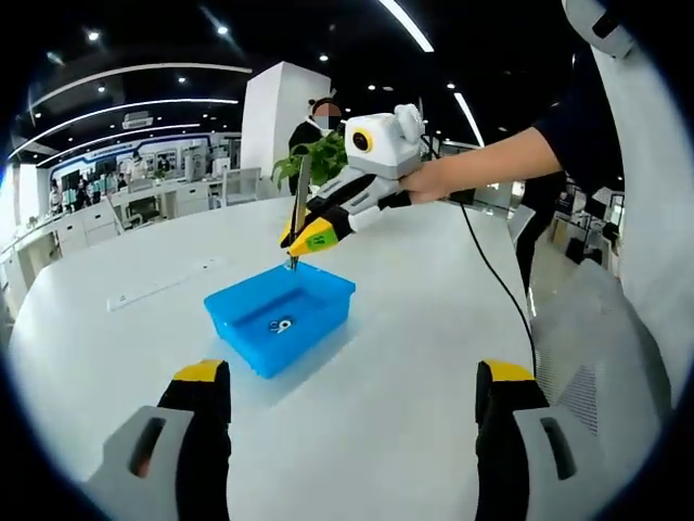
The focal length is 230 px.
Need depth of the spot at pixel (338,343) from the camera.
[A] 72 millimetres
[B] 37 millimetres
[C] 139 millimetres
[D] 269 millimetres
[D]
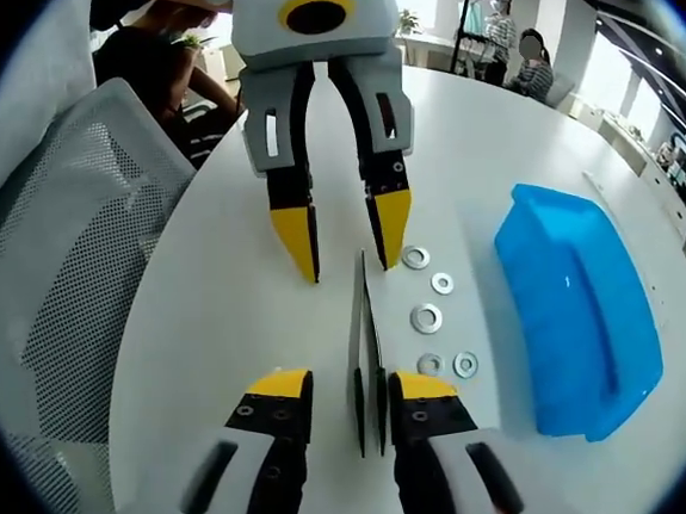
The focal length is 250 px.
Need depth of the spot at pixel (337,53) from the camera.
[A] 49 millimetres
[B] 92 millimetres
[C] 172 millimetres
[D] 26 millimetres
[B]
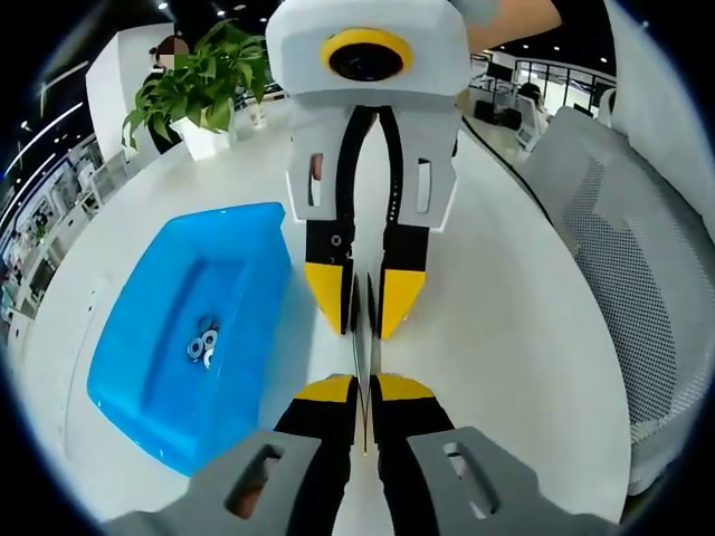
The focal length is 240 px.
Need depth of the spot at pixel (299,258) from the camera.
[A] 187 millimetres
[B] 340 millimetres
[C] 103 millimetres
[A]
